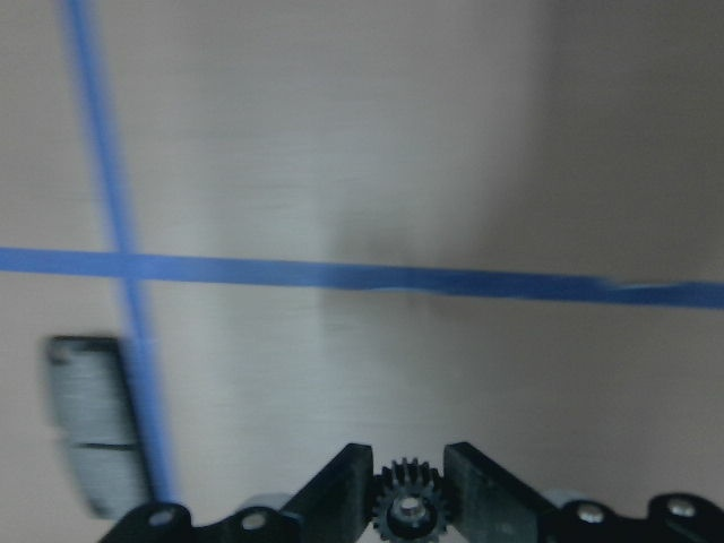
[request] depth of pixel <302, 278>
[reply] That's 7.7 in.
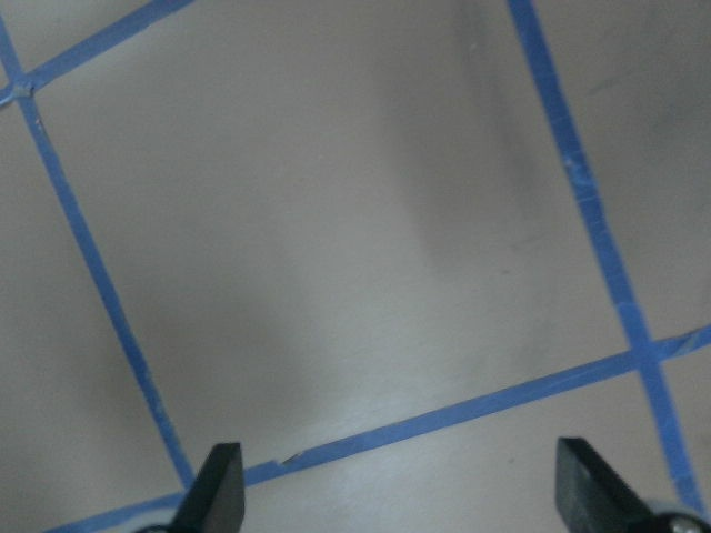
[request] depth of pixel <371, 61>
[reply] That's 9.4 in.
